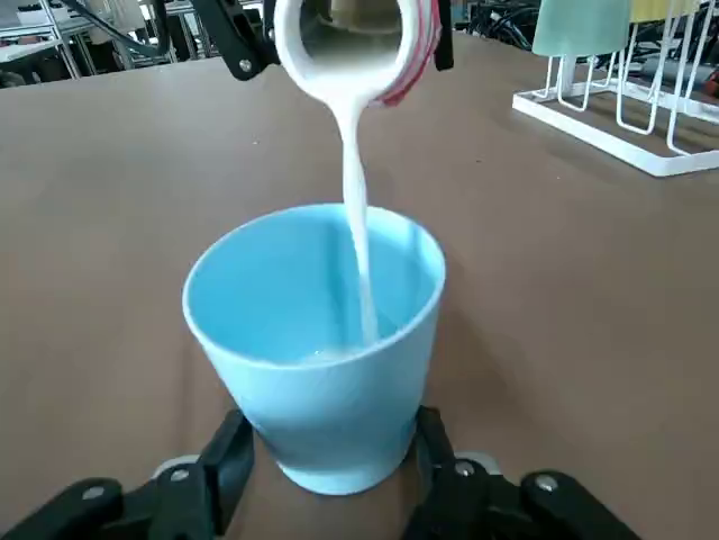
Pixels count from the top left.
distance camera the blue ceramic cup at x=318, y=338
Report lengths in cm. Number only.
18.0
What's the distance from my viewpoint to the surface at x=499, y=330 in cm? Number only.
21.7
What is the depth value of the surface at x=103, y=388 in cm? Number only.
21.1
